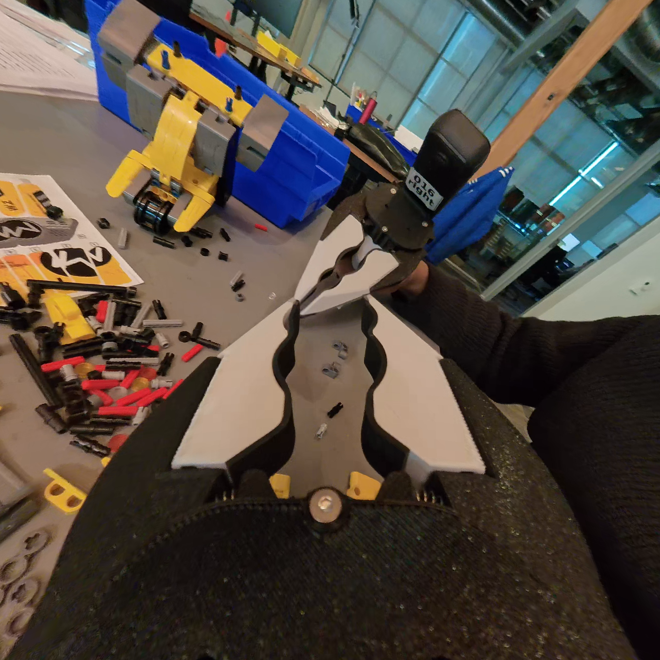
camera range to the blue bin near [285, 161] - 317 mm
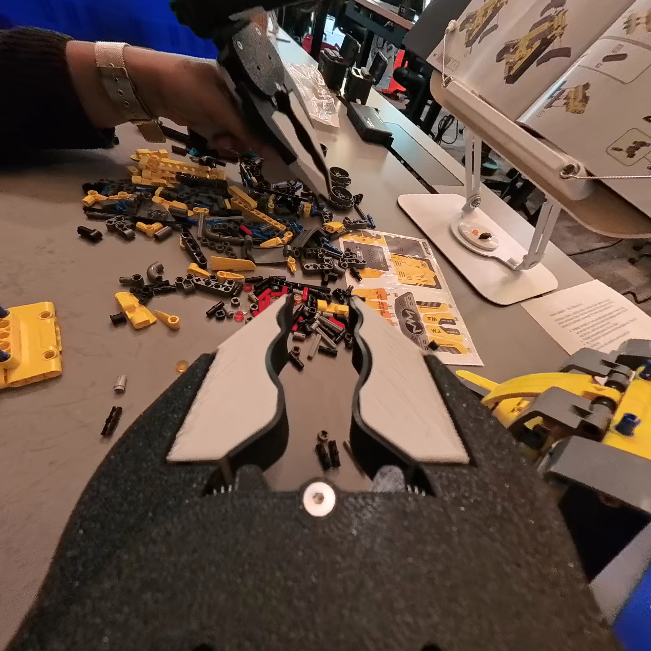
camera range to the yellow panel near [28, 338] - 170 mm
